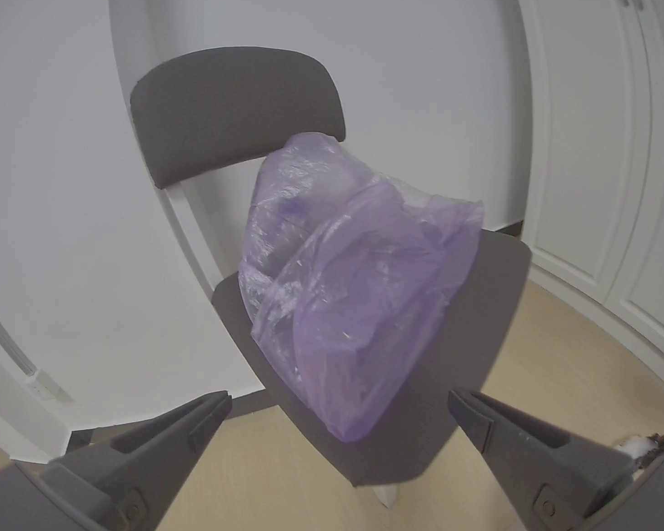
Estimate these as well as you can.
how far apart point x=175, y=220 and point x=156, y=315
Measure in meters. Approx. 0.203 m
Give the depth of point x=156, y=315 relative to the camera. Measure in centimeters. Approx. 39.3 cm
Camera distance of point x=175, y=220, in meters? Approx. 0.343 m
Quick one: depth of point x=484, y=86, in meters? Approx. 0.677 m
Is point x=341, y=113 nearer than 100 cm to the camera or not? Yep
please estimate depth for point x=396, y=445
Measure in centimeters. Approx. 13.1 cm
